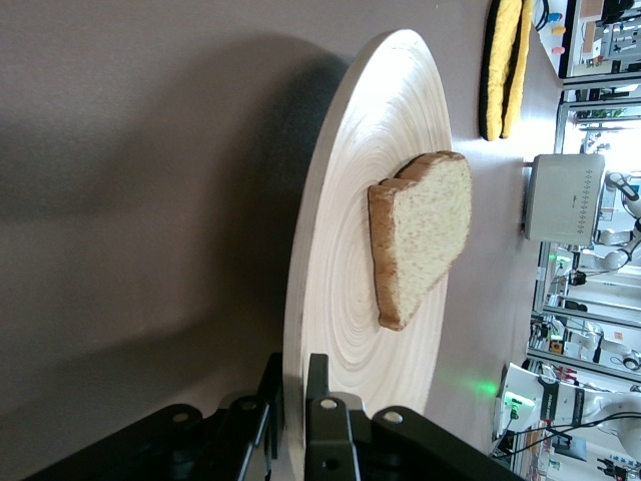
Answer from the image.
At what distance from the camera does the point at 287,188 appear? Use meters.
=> I'd estimate 0.230 m.
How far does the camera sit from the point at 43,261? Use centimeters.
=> Depth: 13.1 cm.
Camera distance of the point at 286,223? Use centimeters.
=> Its depth is about 23.4 cm.
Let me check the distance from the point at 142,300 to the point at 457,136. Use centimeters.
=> Straight line: 44.7 cm.
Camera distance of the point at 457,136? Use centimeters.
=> Depth: 49.7 cm.
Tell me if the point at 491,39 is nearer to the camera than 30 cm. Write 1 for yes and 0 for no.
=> 0
